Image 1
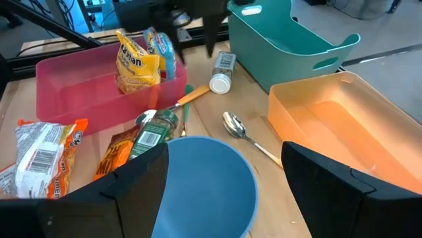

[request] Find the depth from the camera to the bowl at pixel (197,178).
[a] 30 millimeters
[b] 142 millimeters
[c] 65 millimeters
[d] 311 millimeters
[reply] [d]
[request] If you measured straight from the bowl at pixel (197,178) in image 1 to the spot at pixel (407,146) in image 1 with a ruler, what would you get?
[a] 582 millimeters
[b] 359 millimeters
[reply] [b]
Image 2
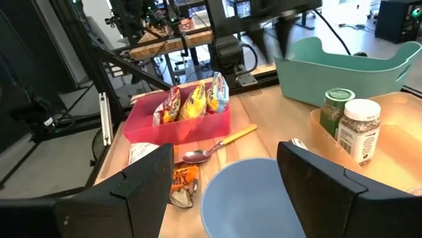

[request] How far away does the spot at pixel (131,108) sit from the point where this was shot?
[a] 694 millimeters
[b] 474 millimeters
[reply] [a]
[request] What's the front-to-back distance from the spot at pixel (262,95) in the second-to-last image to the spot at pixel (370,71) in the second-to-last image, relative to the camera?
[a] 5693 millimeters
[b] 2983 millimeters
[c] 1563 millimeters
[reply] [c]
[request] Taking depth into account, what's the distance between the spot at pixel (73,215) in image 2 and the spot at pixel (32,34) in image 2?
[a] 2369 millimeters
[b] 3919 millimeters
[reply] [b]
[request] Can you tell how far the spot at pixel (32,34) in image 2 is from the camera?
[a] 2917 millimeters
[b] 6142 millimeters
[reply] [a]
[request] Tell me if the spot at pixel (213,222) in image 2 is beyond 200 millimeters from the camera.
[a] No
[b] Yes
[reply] [b]
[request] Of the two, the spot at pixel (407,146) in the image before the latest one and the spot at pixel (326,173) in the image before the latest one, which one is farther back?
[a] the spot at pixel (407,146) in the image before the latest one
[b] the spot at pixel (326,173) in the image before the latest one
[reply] [a]
